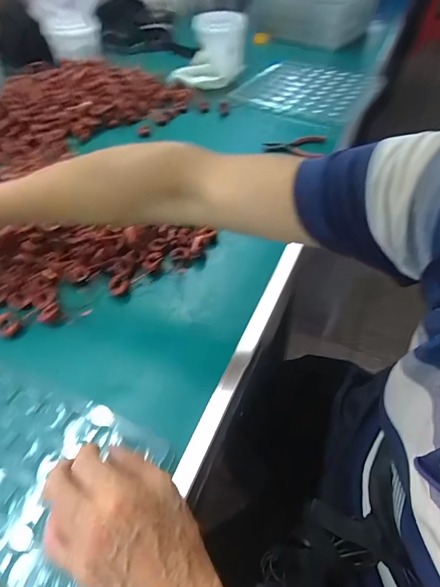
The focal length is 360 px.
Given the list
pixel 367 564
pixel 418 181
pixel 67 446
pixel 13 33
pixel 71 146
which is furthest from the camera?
pixel 13 33

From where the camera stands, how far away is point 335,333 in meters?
1.228

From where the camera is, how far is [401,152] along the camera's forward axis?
9.32 inches

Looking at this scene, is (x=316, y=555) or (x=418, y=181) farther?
(x=316, y=555)

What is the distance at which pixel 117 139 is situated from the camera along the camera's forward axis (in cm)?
71.1

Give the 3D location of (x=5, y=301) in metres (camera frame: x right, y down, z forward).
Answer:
(-0.261, 0.010, 0.435)

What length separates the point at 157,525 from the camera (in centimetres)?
24.3

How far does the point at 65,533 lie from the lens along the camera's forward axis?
0.811 feet

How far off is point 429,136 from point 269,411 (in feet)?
1.487

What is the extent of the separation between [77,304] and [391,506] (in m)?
0.400

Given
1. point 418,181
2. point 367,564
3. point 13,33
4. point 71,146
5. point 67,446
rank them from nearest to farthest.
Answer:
point 418,181 → point 67,446 → point 367,564 → point 71,146 → point 13,33

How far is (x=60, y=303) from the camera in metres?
0.431

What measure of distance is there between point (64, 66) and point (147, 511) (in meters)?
0.883

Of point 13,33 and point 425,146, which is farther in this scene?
point 13,33

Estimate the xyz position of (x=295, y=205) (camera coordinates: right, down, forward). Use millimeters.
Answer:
(60, -71, 289)

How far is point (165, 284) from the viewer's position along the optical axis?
18.44 inches

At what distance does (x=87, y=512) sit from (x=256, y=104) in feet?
2.686

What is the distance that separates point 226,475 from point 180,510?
289mm

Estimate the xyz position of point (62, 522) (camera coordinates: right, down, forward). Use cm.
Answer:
(-11.0, 15.9, 25.0)

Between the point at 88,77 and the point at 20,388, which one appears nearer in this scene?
the point at 20,388

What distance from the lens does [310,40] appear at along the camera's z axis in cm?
106.8

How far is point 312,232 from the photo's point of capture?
297mm

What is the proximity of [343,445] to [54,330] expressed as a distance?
41.0 centimetres
